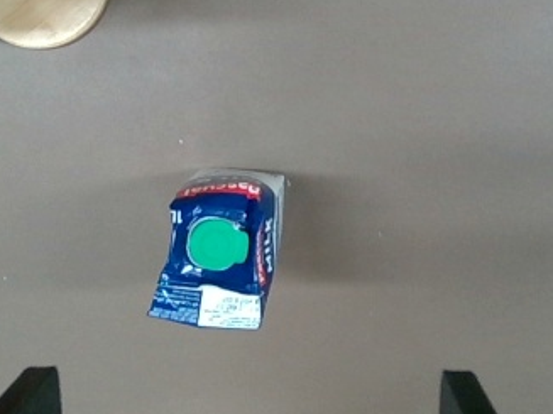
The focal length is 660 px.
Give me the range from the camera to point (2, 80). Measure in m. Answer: 0.580 m or so.
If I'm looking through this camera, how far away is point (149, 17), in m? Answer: It's 0.566 m away.
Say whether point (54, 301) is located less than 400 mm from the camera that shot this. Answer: nope
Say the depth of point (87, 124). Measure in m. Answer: It's about 0.585 m away.
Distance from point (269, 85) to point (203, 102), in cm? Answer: Roughly 6.0 cm in a straight line.
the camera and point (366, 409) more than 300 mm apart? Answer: yep
